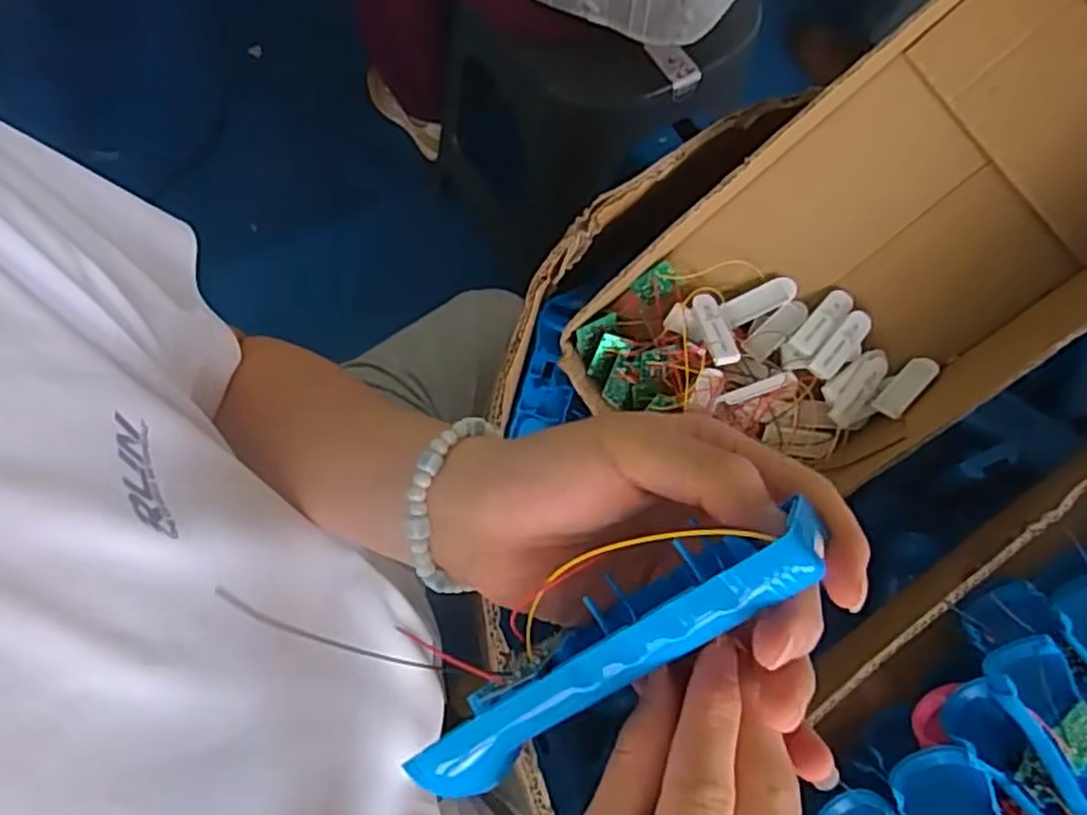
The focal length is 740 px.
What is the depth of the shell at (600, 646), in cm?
23.0
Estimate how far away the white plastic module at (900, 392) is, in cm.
54.9
